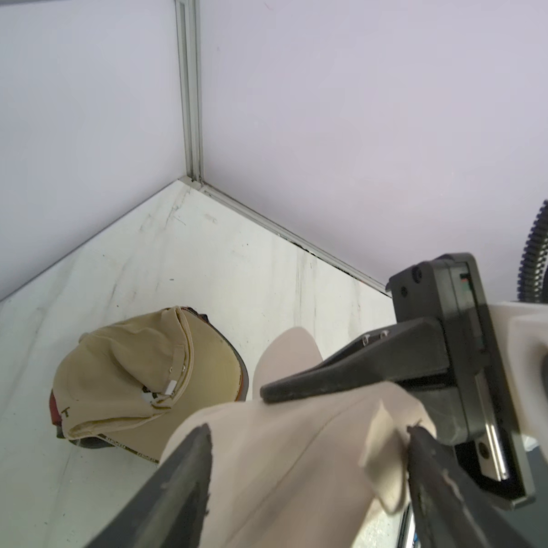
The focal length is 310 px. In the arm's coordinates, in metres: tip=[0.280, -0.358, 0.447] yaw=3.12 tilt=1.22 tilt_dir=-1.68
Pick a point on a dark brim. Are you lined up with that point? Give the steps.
Dark brim: at (206, 384)
Where the gripper would land if it went straight down: (234, 542)
Offset right in the image ≈ -0.072 m
Offset up in the image ≈ 0.163 m
Image right, in the arm's axes = (cos(yaw), sin(yaw)) = (cos(3.12), sin(3.12)) = (-1.000, 0.022)
Image up, in the arm's axes = (-sin(yaw), cos(yaw)) = (-0.022, -1.000)
Move = offset right × image right + offset up × image up = -0.072 × (-1.000, 0.022) + 0.163 × (-0.022, -1.000) = (0.068, -0.165) m
New position = tip + move = (0.280, -0.358) + (0.068, -0.165) = (0.348, -0.523) m
Distance to move = √(0.068² + (-0.165)²) = 0.178 m
Lined up (within 0.02 m)? 0.178 ≥ 0.02, so no
